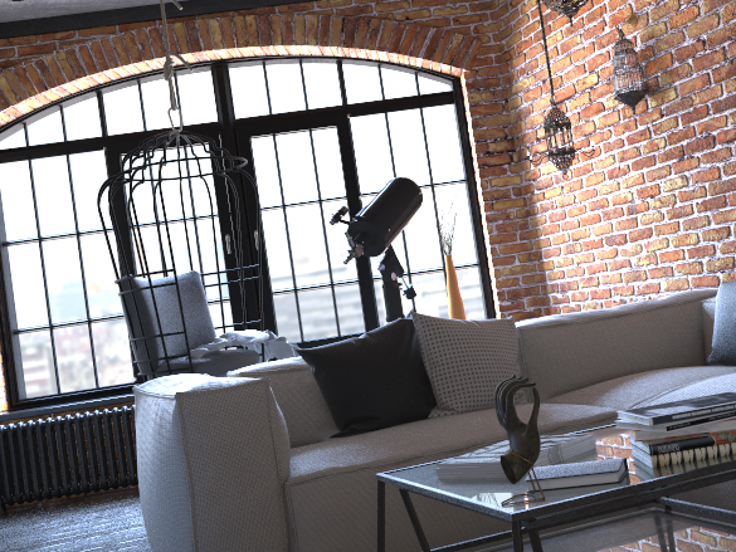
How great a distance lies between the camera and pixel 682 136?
16.1ft

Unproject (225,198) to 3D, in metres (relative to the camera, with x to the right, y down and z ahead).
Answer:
(-0.85, -0.47, 6.81)

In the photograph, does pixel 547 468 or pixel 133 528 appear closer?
pixel 547 468

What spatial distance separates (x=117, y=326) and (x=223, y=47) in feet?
125

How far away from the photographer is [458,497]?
7.03 ft

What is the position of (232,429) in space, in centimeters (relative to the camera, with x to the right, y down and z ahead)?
(-36, 41, 307)

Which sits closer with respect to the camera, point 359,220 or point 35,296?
point 359,220

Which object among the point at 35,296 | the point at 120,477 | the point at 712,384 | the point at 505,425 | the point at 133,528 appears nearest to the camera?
the point at 505,425

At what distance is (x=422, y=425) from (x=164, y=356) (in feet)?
5.99

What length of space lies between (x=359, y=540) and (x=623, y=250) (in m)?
2.84

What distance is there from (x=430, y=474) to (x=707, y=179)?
9.14 feet

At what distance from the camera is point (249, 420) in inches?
122

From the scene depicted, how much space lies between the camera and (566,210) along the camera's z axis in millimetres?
6056

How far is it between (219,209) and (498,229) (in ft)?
5.53

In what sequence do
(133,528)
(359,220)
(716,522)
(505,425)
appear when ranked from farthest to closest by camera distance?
(359,220)
(133,528)
(716,522)
(505,425)

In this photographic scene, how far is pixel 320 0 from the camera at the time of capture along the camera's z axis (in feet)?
21.6

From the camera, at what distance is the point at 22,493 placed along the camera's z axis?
6272mm

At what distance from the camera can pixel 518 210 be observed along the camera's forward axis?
21.5 feet

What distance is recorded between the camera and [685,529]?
247cm

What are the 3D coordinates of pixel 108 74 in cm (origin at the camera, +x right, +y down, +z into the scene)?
(-150, -118, 663)

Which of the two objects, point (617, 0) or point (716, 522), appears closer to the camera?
point (716, 522)

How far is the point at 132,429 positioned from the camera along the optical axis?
651 centimetres

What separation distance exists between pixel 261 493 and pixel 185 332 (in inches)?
72.7
